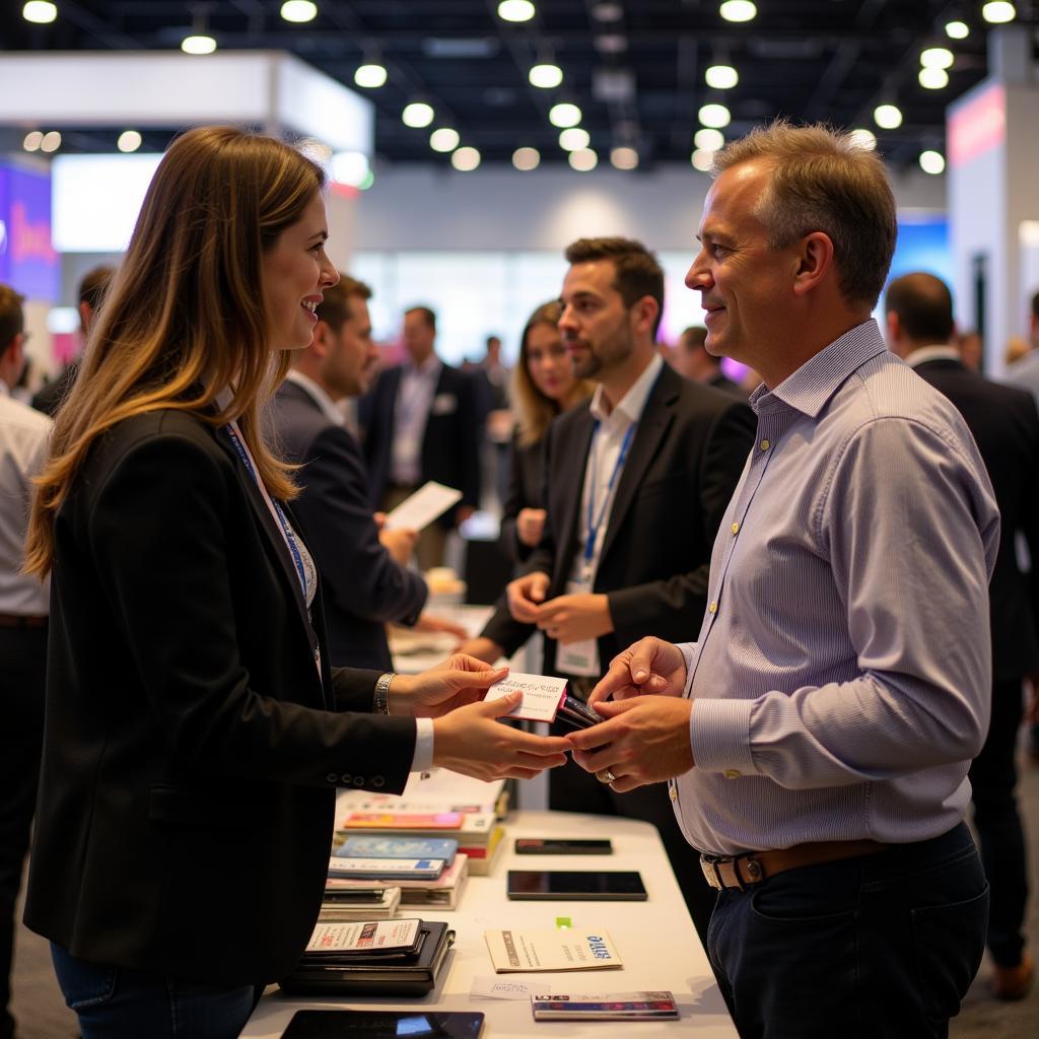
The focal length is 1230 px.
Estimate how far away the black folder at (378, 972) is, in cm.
174.0
